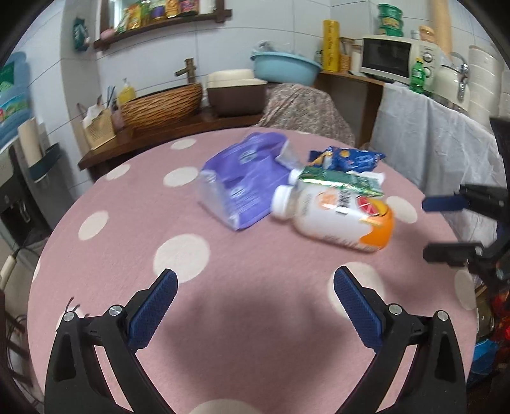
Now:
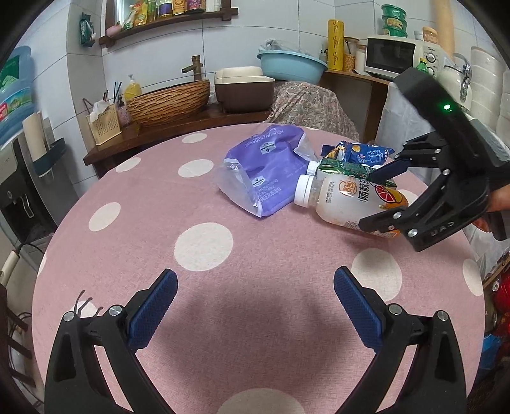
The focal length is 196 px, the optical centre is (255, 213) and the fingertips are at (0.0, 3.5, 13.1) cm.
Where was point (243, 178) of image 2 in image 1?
[220, 190]
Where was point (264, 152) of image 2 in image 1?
[244, 161]
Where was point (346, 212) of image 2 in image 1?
[325, 225]
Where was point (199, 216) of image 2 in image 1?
[179, 227]
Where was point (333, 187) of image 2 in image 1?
[310, 199]
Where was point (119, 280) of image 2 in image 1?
[103, 289]
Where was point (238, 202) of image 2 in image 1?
[217, 213]
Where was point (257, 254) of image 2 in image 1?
[232, 268]
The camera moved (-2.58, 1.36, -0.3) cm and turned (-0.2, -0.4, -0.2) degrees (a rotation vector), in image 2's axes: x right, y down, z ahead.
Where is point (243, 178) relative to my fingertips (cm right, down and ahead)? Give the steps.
Match in image 1: (220, 190)
Lens distortion: small
With the camera's turn undone = (220, 190) rotated by (0.2, 0.4, 0.2) degrees = (221, 189)
Shift in x = 221 - 243 = -22 px
Pixels from centre = 221 - 255 = -34 px
Depth = (focal length * move right - pixels from centre * move ahead) / shift = (196 * (-2.58) - (-34) * (-0.3)) / (-22) = (-505.68 - 10.2) / (-22) = -515.88 / (-22) = 23.4 cm
Right of the camera = (x - centre x) * depth / focal length = (243 - 255) * 23.4 / 196 = -1.4 cm
Down from the camera = (y - centre y) * depth / focal length = (178 - 213) * 23.4 / 196 = -4.2 cm
Offset = (right, down, depth) - fingertips = (-1.4, -4.2, 23.4) - (0.0, 3.5, 13.1) = (-1.4, -7.7, 10.3) cm
Between the fingers? no
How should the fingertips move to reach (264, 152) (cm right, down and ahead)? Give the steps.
Match in image 1: (244, 161)
Lens distortion: too large to triangulate
Depth by eye ≈ 27.1 cm
Right of the camera ≈ 1.3 cm
Down from the camera ≈ -8.8 cm
Offset = (right, down, depth) - fingertips = (1.3, -8.8, 27.1) - (0.0, 3.5, 13.1) = (1.3, -12.3, 14.0) cm
Between the fingers? no
